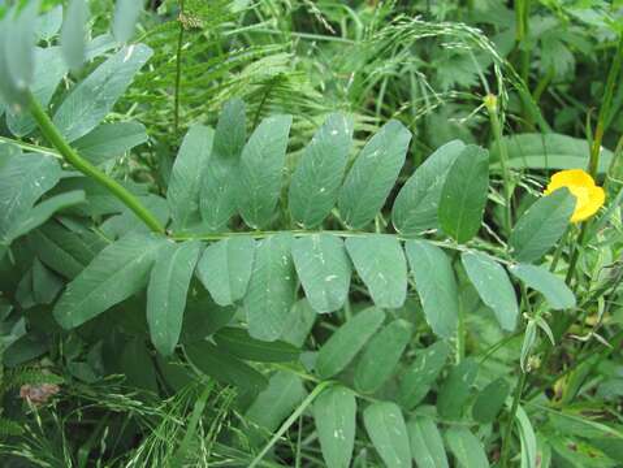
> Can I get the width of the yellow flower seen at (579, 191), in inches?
approx. 0.8 inches
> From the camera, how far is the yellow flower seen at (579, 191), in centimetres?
approx. 47.7 centimetres
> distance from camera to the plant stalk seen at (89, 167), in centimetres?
approx. 41.5 centimetres
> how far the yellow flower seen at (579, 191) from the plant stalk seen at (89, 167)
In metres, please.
approx. 0.180 metres
